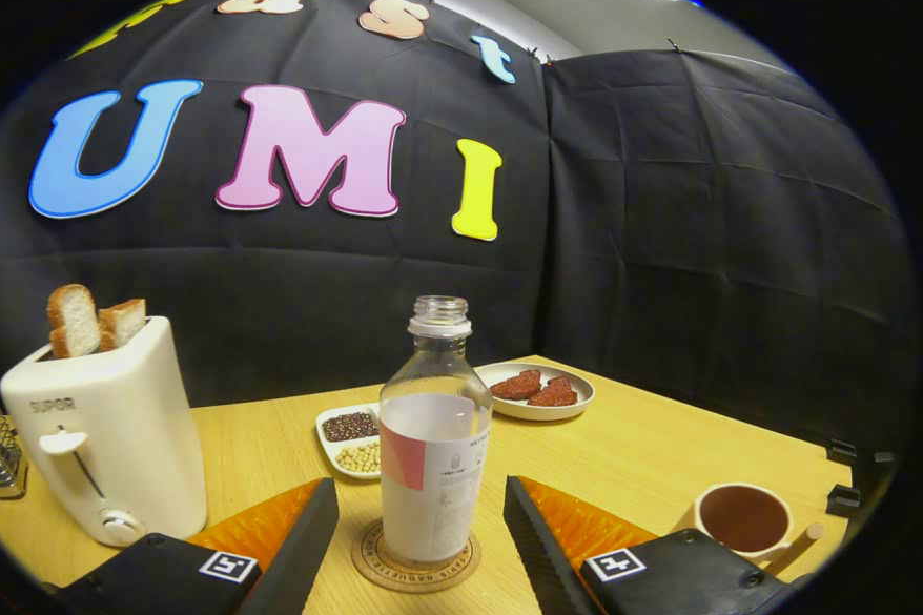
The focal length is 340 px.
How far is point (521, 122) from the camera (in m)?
0.898
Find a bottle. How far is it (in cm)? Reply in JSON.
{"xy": [435, 405], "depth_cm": 15.4}
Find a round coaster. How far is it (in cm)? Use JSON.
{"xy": [403, 578], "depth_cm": 17.8}
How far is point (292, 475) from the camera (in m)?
0.279
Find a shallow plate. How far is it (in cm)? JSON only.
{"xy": [496, 373], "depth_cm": 61.3}
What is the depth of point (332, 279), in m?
0.601
